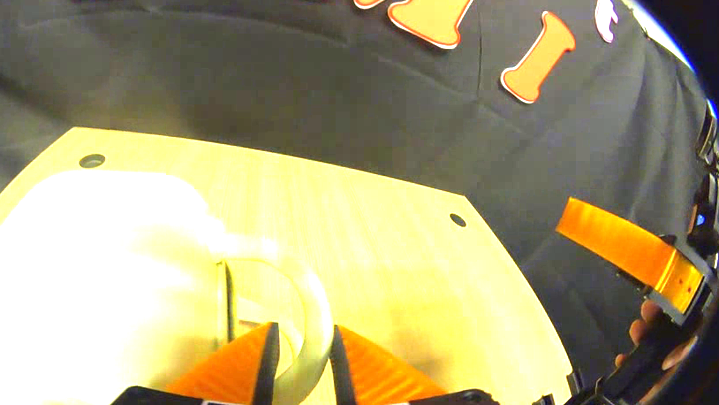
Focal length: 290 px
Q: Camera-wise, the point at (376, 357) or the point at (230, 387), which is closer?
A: the point at (230, 387)
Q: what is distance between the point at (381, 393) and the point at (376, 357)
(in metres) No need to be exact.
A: 0.03 meters
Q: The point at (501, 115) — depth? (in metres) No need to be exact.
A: 0.56 meters
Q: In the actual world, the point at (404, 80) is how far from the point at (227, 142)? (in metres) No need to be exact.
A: 0.38 meters
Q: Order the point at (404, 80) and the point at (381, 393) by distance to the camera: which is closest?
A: the point at (381, 393)
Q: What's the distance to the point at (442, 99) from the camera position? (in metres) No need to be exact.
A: 0.51 meters
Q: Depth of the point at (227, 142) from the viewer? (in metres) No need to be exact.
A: 0.52 meters
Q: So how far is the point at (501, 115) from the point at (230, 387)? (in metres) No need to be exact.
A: 0.69 meters
